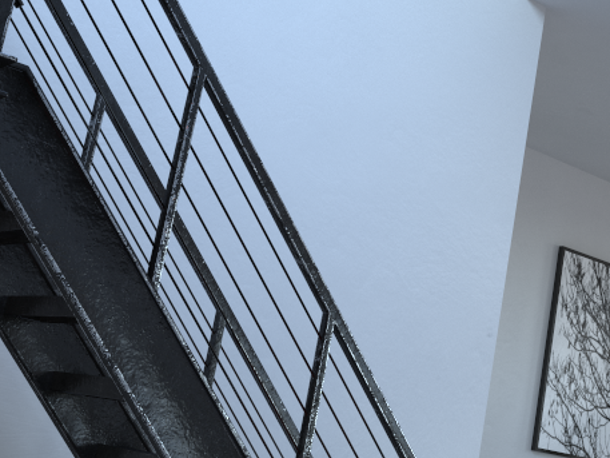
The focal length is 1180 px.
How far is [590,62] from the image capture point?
5637 mm

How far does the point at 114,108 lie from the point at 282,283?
3.28 feet

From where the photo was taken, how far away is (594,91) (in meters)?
6.04

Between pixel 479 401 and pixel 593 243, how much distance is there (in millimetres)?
3131

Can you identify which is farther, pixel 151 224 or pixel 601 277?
pixel 601 277

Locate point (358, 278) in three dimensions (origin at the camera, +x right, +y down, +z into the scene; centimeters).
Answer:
(20, 18, 443)

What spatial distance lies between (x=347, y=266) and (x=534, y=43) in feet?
4.63

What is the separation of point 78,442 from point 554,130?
13.6 feet

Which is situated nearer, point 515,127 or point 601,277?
point 515,127

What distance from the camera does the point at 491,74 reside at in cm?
488

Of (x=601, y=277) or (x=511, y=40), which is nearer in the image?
(x=511, y=40)

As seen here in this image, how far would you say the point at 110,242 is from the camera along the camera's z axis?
2.92 m

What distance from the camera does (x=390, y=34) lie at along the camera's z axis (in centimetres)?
457

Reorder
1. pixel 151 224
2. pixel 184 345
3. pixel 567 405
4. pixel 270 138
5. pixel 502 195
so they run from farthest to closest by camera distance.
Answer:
pixel 567 405 > pixel 502 195 > pixel 270 138 > pixel 151 224 > pixel 184 345

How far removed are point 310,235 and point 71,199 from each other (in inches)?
61.1

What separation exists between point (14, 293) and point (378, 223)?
157cm

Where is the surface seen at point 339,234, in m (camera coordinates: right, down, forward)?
(0.13, 0.02, 4.39)

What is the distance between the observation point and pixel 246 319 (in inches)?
163

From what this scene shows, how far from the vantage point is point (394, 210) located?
4.55 metres

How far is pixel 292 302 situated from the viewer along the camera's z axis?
4.26 m

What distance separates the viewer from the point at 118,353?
2927 millimetres

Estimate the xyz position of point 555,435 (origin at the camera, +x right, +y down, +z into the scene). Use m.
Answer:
(1.55, 1.28, 7.27)

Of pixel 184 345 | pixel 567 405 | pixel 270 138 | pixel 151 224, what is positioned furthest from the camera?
pixel 567 405
